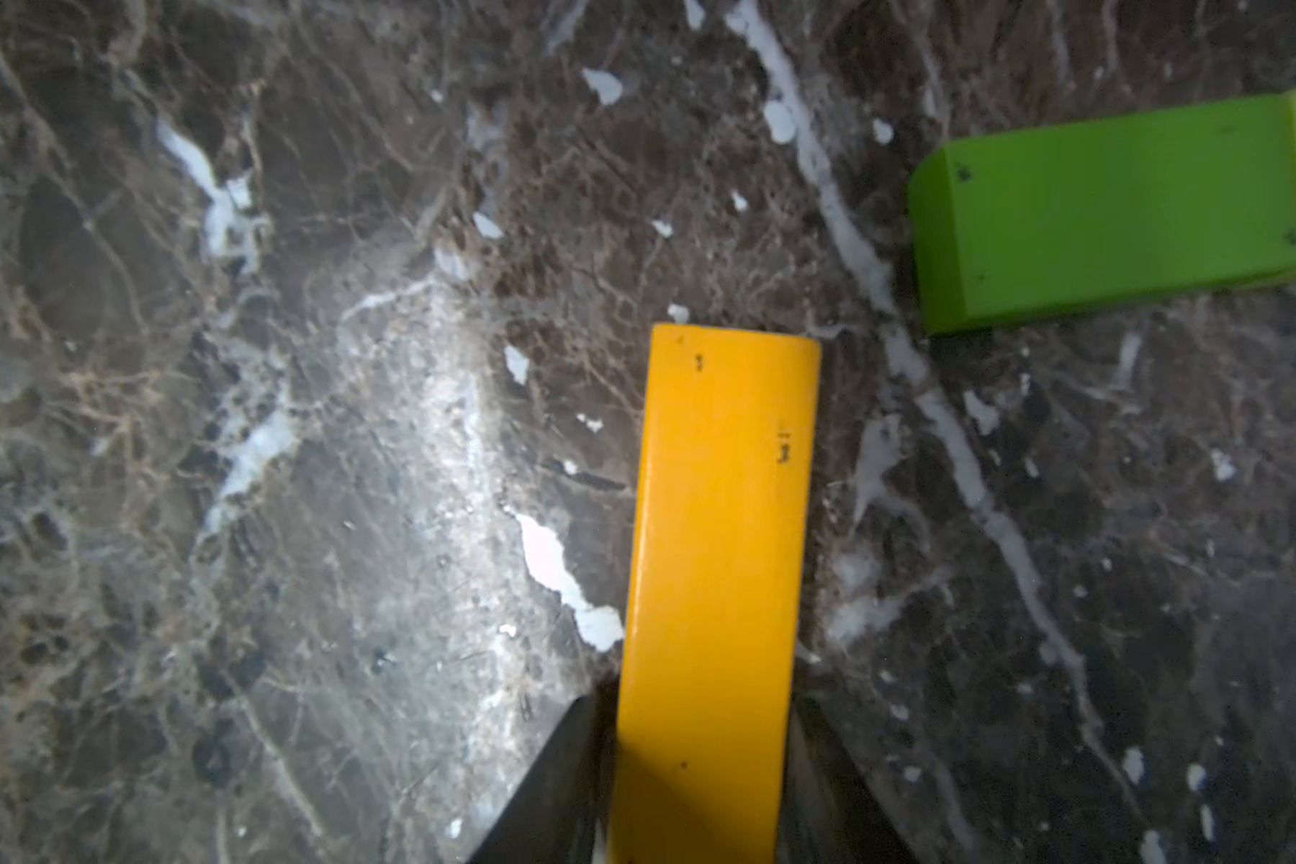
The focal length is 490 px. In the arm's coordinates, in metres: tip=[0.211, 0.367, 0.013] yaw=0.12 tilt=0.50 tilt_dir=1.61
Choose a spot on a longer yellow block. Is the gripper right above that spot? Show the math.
Longer yellow block: at (731, 382)
Spot straight below the gripper: (687, 720)
Error right in the picture ≈ 0.006 m
Error up in the picture ≈ 0.060 m
Picture right, in the arm's axes = (cos(yaw), sin(yaw)) = (cos(0.12), sin(0.12)) = (0.993, 0.120)
Picture up, in the arm's axes = (-sin(yaw), cos(yaw)) = (-0.120, 0.993)
Move = error right * picture right + error up * picture up = 0.006 * (0.993, 0.120) + 0.060 * (-0.120, 0.993) = (-0.001, 0.060) m
Goal = tip + move = (0.211, 0.367) + (-0.001, 0.060) = (0.210, 0.427) m
Distance to move = sqrt((-0.001)^2 + 0.060^2) = 0.060 m
Lined up (within 0.02 m)? 0.060 >= 0.02, so no
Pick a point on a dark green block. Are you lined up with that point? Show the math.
Dark green block: at (1145, 205)
Spot straight below the gripper: (687, 720)
Error right in the picture ≈ 0.078 m
Error up in the picture ≈ 0.089 m
Picture right, in the arm's axes = (cos(yaw), sin(yaw)) = (cos(0.12), sin(0.12)) = (0.993, 0.120)
Picture up, in the arm's axes = (-sin(yaw), cos(yaw)) = (-0.120, 0.993)
Move = error right * picture right + error up * picture up = 0.078 * (0.993, 0.120) + 0.089 * (-0.120, 0.993) = (0.067, 0.098) m
Goal = tip + move = (0.211, 0.367) + (0.067, 0.098) = (0.278, 0.465) m
Distance to move = sqrt(0.067^2 + 0.098^2) = 0.119 m
Lined up (within 0.02 m)? 0.119 >= 0.02, so no
